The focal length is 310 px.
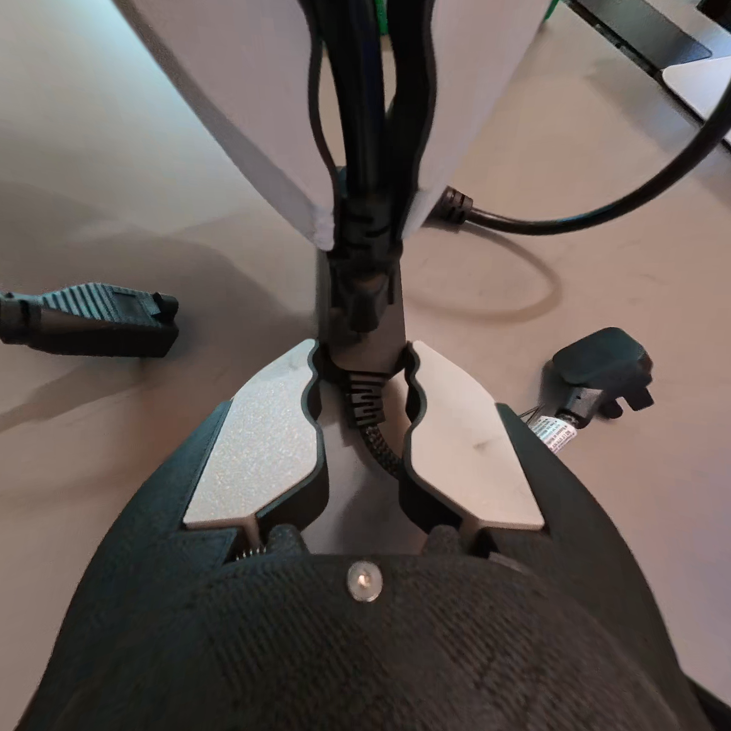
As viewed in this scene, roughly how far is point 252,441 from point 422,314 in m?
0.129

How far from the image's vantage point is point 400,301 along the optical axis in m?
0.137

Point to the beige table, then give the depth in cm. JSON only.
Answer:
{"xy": [113, 153], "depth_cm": 19.6}

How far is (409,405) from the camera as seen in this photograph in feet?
0.356

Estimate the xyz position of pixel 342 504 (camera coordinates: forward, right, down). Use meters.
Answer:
(0.141, -0.010, 0.063)

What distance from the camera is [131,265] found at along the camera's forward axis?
0.559ft

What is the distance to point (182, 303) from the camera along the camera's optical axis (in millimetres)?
166

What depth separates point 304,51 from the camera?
47mm

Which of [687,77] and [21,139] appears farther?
[687,77]

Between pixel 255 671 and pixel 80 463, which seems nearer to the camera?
pixel 255 671

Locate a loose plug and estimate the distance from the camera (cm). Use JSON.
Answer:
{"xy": [109, 324], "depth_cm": 12.3}

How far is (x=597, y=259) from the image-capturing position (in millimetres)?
213

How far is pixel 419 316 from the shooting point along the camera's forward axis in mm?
181

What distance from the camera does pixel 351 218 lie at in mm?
75

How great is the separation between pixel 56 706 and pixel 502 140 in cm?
33.8

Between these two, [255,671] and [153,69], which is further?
[153,69]

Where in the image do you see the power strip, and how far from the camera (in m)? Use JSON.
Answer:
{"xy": [372, 353], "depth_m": 0.131}

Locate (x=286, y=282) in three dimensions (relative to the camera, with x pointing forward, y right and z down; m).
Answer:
(0.178, -0.046, -0.048)

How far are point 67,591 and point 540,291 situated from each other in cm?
27.3

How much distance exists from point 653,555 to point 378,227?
0.640 ft
